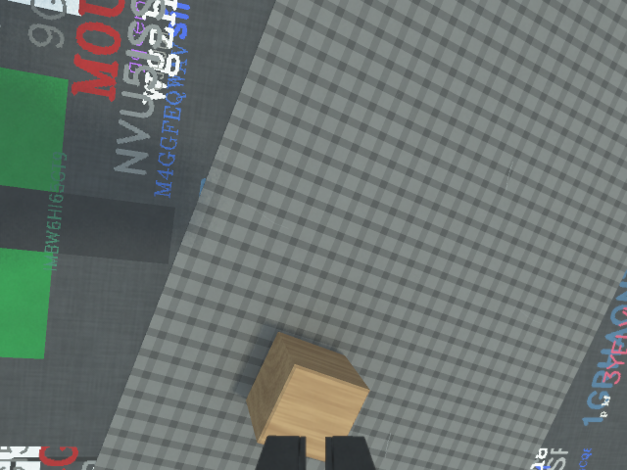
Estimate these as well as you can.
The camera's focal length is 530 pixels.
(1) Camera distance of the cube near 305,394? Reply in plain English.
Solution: I'd say 21.7cm.
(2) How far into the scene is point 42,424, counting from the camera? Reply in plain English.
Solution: Estimated at 22.9cm.
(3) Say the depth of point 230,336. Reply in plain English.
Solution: Depth: 24.2cm.
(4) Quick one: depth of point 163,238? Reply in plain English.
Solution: 22.6cm from the camera.
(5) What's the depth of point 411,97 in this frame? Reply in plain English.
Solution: It's about 24.0cm away.
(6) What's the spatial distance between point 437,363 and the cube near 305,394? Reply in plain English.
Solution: About 8.9cm.
